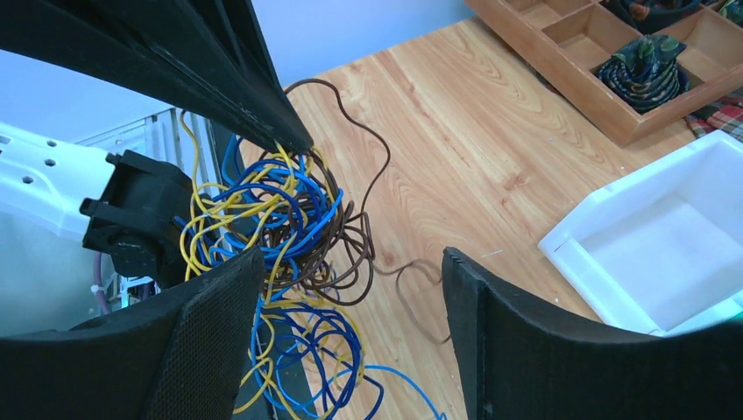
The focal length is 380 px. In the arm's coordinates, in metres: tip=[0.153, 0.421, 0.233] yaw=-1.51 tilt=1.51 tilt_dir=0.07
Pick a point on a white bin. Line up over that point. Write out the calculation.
White bin: at (643, 247)
Where the gripper would land: (394, 381)
Error right in the image ≈ 0.245 m
Error up in the image ≈ 0.112 m
Image right, in the arm's axes = (cos(yaw), sin(yaw)) = (cos(-1.51), sin(-1.51)) = (0.061, -0.998)
Image up, in the arm's axes = (-sin(yaw), cos(yaw)) = (0.998, 0.061)
Move = error right × image right + error up × image up = 0.245 × (0.061, -0.998) + 0.112 × (0.998, 0.061) = (0.127, -0.238) m
Target = tip + move = (0.153, 0.421) + (0.127, -0.238) = (0.280, 0.183) m
Length of the move = √(0.127² + (-0.238)²) = 0.270 m
Lined up before the move (within 0.02 m)? 0.270 ≥ 0.02, so no
